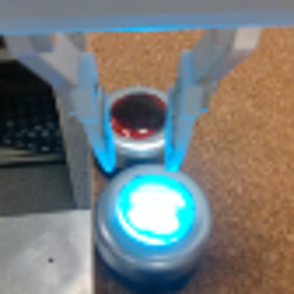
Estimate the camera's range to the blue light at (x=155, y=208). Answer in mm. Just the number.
203
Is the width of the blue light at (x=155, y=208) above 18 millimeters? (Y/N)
Y
